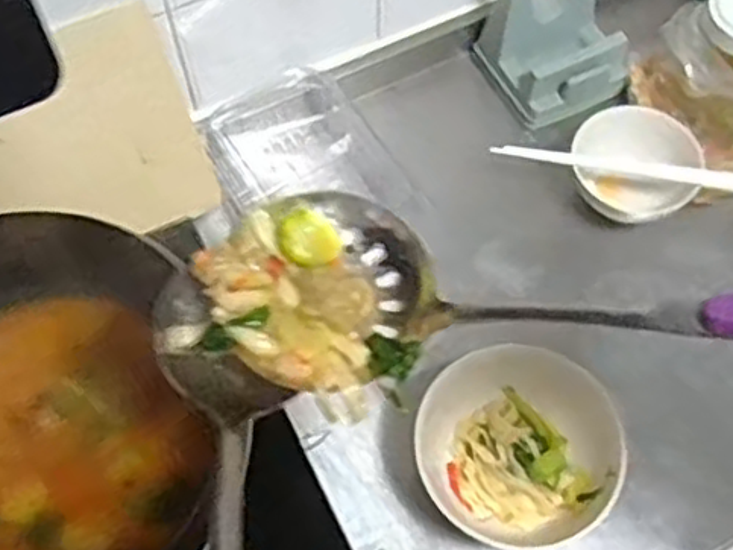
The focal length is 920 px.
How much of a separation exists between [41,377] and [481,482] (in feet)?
1.122

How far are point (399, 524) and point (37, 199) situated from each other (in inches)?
15.59

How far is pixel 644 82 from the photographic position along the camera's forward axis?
2.977ft

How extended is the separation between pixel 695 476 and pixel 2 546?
0.526 m

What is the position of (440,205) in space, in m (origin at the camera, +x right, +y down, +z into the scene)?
(0.072, -0.067, 0.892)

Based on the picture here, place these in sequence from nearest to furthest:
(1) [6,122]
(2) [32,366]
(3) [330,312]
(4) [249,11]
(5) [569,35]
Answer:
(3) [330,312], (2) [32,366], (1) [6,122], (4) [249,11], (5) [569,35]

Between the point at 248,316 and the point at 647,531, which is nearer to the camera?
the point at 248,316

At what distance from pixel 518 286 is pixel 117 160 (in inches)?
14.87

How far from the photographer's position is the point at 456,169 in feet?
2.980

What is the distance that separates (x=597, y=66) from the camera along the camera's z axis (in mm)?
883

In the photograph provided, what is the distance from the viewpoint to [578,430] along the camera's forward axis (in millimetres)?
748

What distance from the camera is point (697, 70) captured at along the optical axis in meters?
0.823

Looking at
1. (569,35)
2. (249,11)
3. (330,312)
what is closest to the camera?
(330,312)

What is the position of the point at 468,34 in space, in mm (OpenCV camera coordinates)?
(105, -248, 948)

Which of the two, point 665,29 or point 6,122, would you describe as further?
point 665,29

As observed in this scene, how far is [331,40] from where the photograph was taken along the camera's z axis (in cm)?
89.1

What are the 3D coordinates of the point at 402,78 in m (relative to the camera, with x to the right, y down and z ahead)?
(0.038, -0.207, 0.967)

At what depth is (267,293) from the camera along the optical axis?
0.467 metres

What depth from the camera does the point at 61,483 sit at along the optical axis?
58.8 cm

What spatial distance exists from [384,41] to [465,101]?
0.375 feet

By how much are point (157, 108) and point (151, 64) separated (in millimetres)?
36

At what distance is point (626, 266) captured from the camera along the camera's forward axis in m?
0.850

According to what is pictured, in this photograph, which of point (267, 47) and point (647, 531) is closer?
point (647, 531)
